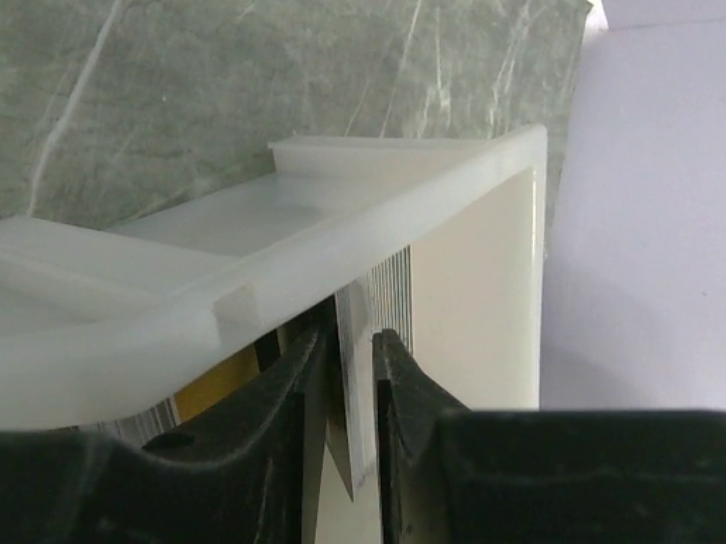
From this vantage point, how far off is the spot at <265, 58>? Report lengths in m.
The camera is 0.173 m from the spot at <265, 58>.
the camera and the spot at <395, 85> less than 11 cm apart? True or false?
false
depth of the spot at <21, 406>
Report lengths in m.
Estimated at 0.065 m.
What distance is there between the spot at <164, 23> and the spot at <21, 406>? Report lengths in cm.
11.3 cm
